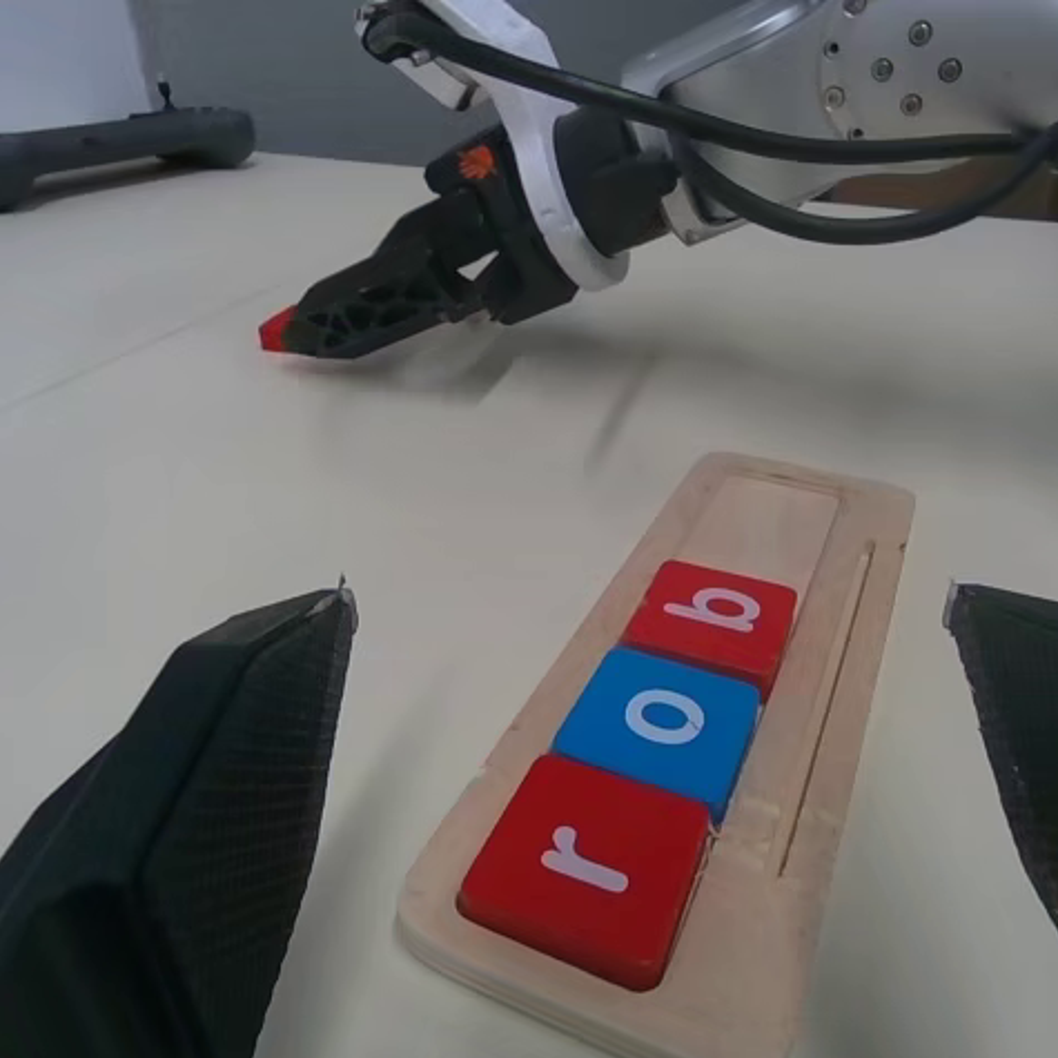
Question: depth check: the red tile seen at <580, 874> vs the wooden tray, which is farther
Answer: The wooden tray.

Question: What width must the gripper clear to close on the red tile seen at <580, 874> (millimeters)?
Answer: Approximately 33 mm.

